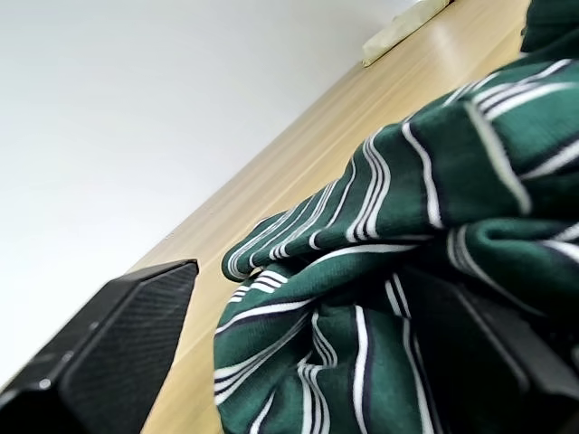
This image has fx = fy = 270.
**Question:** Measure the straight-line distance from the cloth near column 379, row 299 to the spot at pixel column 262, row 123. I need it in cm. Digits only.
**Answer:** 61.5

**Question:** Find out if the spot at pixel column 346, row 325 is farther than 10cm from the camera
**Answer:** No

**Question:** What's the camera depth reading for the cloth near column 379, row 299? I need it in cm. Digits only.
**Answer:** 8.3

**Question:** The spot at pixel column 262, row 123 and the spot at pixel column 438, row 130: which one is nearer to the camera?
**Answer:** spot at pixel column 438, row 130

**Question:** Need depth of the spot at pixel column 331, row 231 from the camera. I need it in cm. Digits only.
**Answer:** 9.0

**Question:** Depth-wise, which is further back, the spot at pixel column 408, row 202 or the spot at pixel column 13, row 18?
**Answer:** spot at pixel column 13, row 18

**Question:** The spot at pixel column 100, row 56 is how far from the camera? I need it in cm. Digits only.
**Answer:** 46.5

